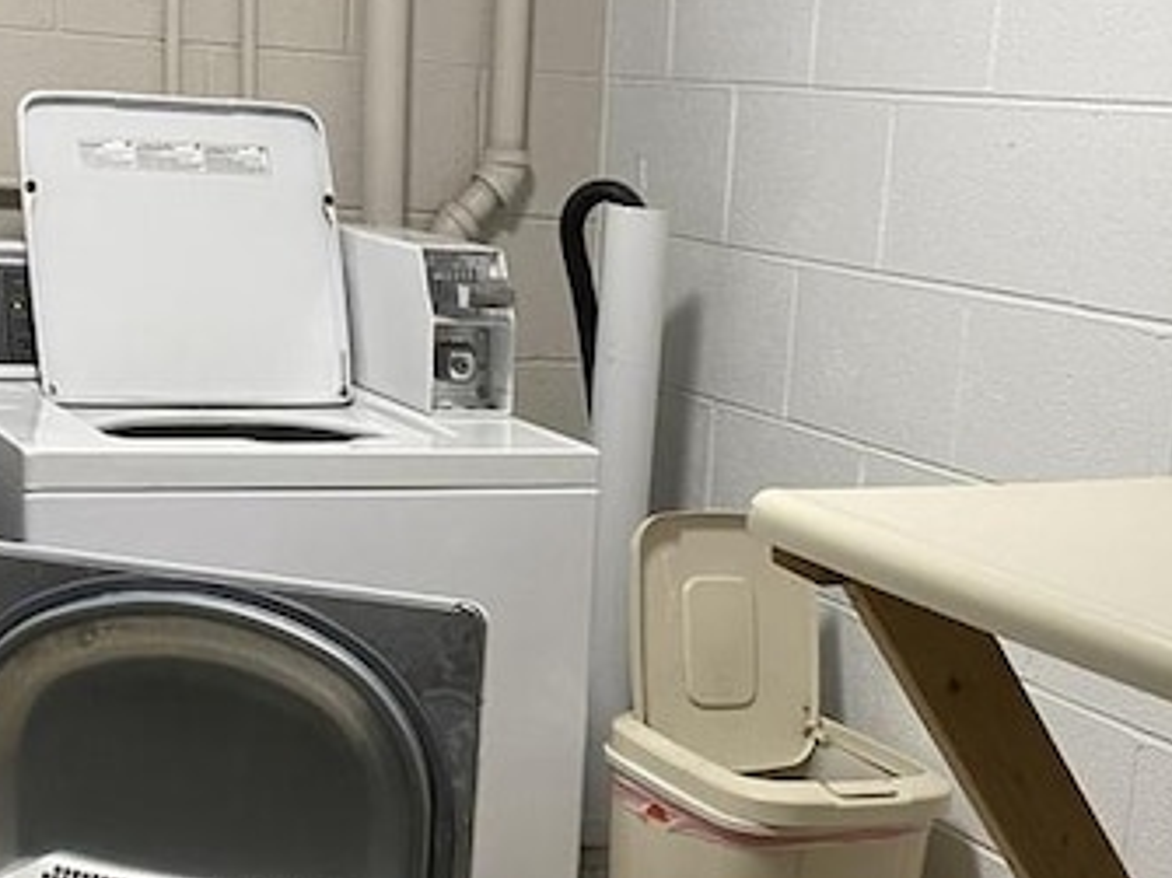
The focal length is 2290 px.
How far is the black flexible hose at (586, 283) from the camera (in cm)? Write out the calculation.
Edges: (640, 195), (586, 410)
Real size ≈ 33.9 cm
Size in pixels = √((640 - 586)² + (410 - 195)²) = 222 px
Distance from the camera = focal length · real size / size in pixels = 2290 · 33.9 / 222 = 349.7 cm
